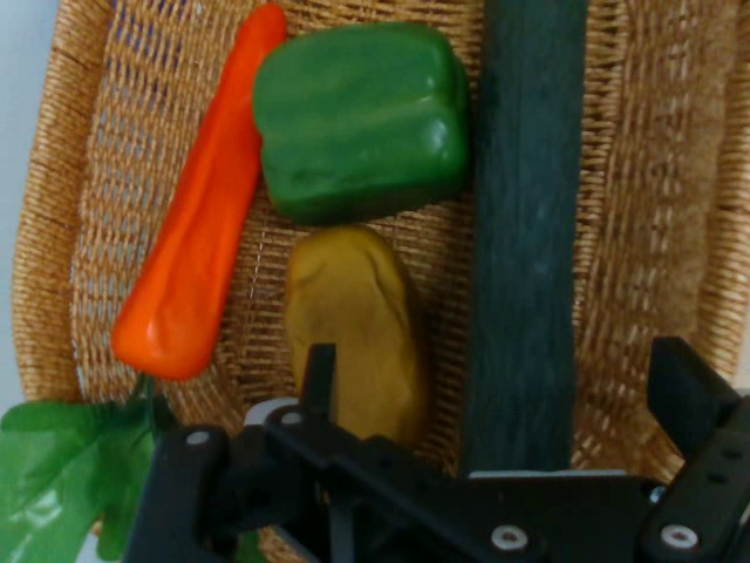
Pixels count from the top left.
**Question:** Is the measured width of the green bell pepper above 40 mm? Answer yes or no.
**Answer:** Yes.

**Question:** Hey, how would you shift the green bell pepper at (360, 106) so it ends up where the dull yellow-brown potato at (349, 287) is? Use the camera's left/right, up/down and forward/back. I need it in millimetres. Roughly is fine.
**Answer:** 4 mm left / 64 mm down / 4 mm forward.

